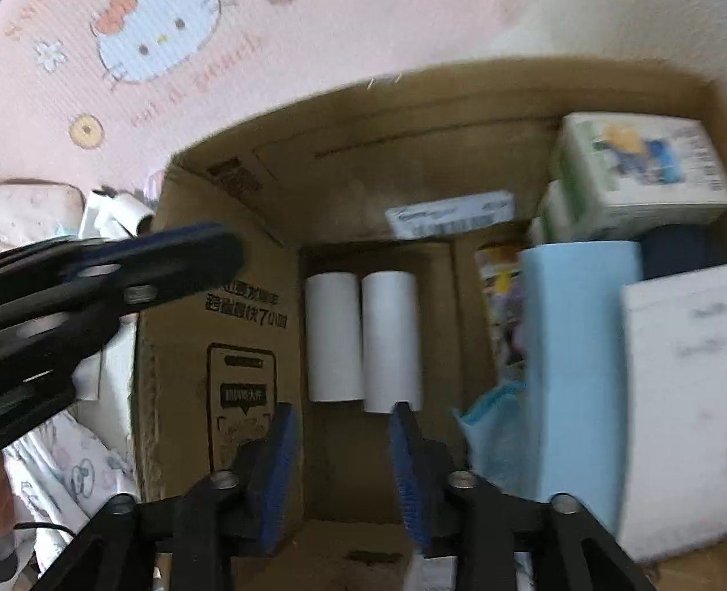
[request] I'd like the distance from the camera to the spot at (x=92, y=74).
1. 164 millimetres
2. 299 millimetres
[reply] 2
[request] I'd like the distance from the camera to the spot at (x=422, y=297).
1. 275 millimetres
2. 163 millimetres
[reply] 1
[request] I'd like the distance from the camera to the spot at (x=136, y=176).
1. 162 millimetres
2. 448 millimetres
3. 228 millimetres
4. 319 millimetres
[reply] 2
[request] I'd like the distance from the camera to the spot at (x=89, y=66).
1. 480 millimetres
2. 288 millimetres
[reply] 2
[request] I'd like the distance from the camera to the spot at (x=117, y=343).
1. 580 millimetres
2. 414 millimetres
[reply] 2
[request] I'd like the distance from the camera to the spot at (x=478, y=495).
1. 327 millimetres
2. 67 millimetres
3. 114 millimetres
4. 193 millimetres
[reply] 2
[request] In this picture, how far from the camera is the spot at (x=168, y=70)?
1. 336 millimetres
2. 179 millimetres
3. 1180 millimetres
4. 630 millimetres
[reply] 1
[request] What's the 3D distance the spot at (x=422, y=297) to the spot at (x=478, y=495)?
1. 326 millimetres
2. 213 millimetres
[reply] 2
